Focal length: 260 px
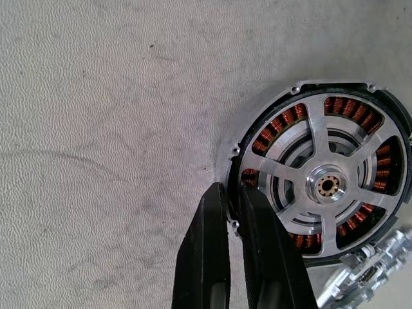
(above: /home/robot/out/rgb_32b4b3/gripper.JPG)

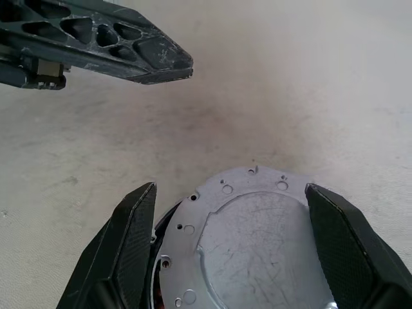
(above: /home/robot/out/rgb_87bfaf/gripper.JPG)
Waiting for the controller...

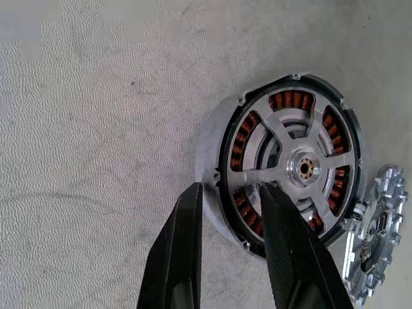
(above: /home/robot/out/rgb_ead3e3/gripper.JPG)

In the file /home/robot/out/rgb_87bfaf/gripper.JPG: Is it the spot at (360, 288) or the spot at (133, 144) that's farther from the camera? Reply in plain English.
That would be the spot at (133, 144).
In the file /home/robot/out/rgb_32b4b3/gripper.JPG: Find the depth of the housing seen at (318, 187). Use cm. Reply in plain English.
Its depth is about 10.2 cm.
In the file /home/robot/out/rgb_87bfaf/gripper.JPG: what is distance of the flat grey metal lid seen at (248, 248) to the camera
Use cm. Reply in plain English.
Maybe 8.9 cm.
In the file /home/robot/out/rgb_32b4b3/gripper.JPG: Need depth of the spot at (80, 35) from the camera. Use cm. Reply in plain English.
Somewhere near 10.7 cm.
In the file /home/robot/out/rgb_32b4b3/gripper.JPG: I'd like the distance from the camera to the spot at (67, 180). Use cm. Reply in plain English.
About 11.2 cm from the camera.
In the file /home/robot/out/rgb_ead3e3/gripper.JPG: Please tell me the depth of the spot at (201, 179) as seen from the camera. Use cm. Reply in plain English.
The spot at (201, 179) sits about 11.3 cm away.
